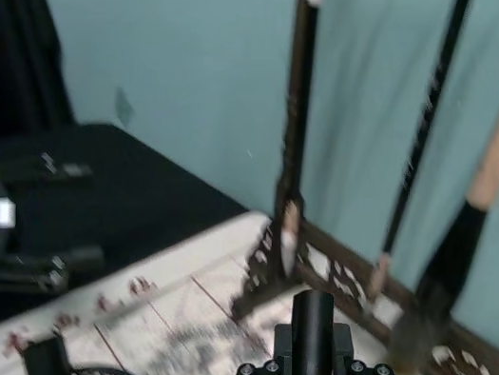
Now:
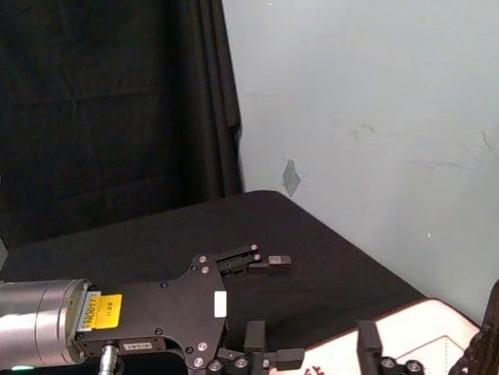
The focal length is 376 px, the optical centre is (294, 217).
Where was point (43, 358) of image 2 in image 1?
out of view
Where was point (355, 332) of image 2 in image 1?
[181, 244]
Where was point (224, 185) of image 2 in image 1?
[50, 118]
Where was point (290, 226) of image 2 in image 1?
[123, 156]
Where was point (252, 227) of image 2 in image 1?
[79, 159]
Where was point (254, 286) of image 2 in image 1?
[78, 215]
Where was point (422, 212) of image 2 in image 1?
[242, 132]
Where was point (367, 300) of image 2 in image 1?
[196, 217]
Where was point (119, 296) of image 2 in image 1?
out of view
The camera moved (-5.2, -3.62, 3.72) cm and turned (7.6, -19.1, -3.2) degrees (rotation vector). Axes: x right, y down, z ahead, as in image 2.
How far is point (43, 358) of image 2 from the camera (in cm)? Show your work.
Same point in image 1: out of view, so can't triangulate
Depth ≈ 22.6 cm
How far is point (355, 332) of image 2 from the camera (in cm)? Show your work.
Same point in image 1: (181, 244)
Lens distortion: small
Without the rotation = (181, 244) rotated by (-7.6, 19.1, 3.2) degrees = (306, 290)
Parallax in x = 306 − 355 = -49 px
Pixels from centre = 306 − 294 = 12 px
Depth = (focal length × move right − pixels from centre × move ahead) ÷ parallax = (376 × (-5.2) − 12 × 3.72) ÷ (-49) = (-1955.2 − 44.64) ÷ (-49) = -1999.84 ÷ (-49) = 40.8 cm
